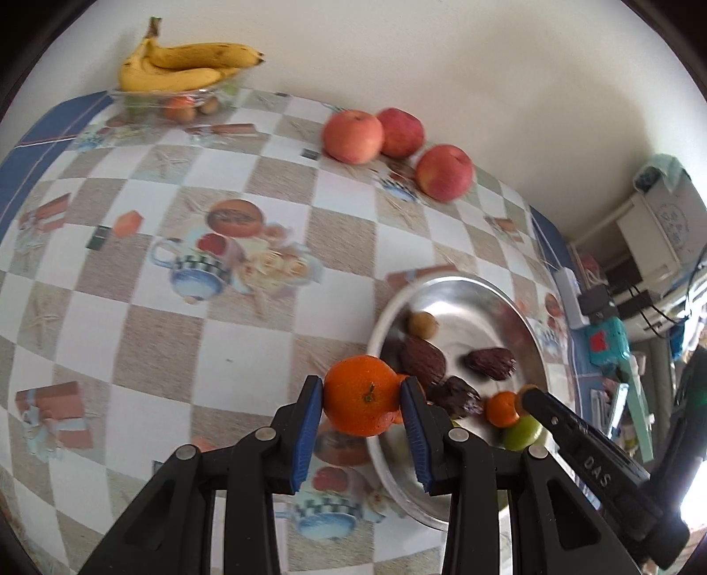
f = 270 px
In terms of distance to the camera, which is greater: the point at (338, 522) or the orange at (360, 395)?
the point at (338, 522)

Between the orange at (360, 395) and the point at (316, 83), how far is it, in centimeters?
44.1cm

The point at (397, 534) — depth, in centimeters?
16.1cm

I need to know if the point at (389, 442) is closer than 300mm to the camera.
yes

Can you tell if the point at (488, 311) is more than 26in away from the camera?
no

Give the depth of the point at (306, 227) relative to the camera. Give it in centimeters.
23.3cm

